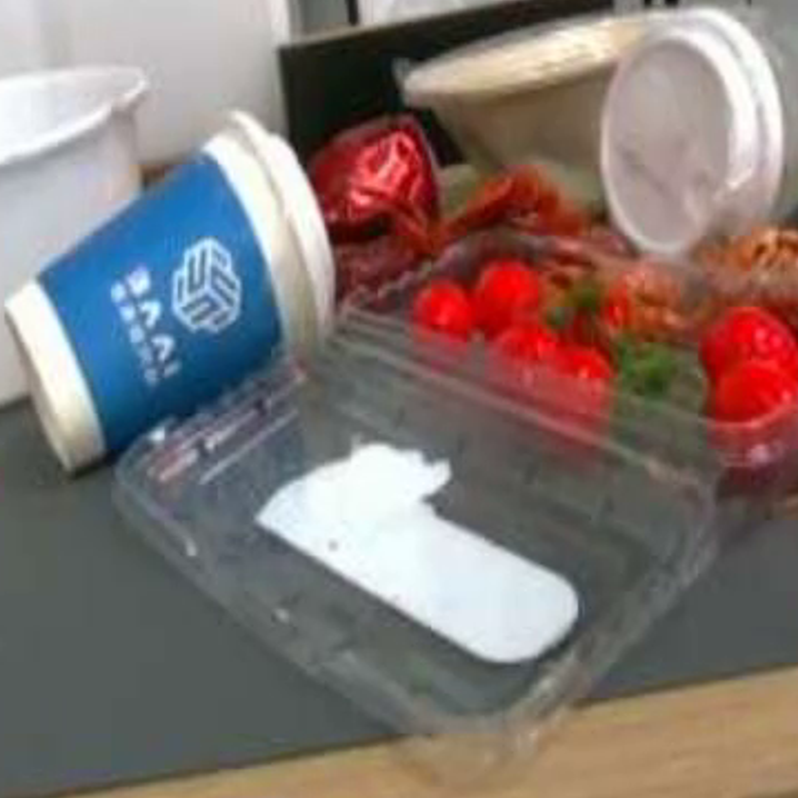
[request] Distance of the blue cup from the lens?
[reply] The depth is 0.404 metres.
[request] How long is it, the blue cup?
[reply] 0.118 metres end to end.
